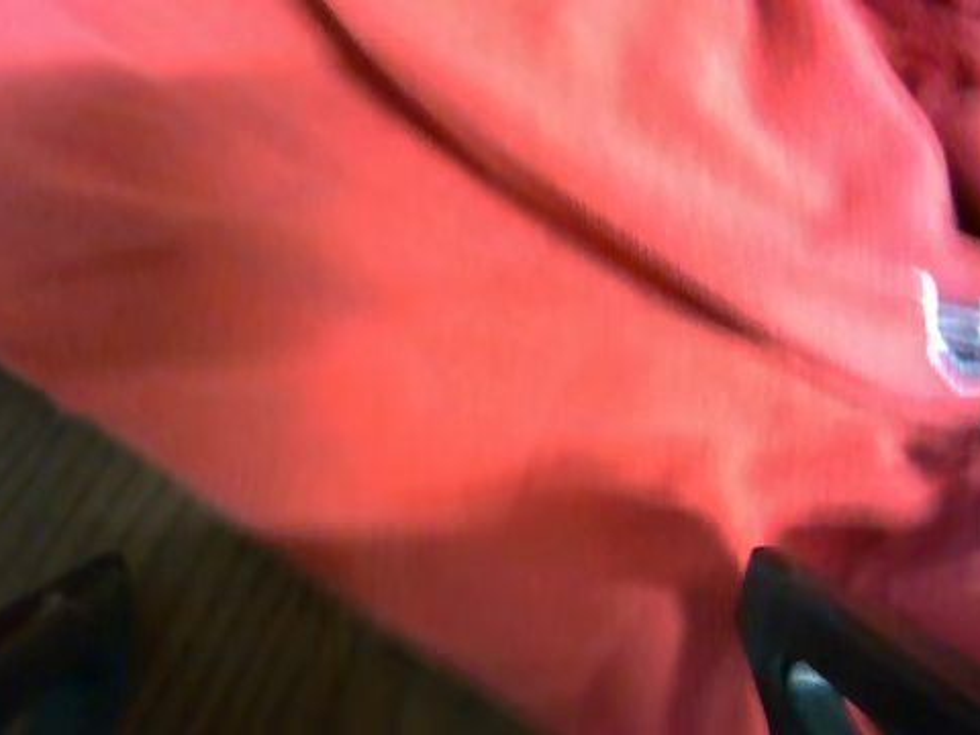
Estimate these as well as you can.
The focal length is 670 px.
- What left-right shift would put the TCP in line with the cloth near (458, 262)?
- Right 5 mm.
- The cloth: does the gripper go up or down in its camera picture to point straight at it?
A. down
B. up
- B
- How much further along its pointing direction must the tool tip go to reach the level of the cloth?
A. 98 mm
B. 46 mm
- B
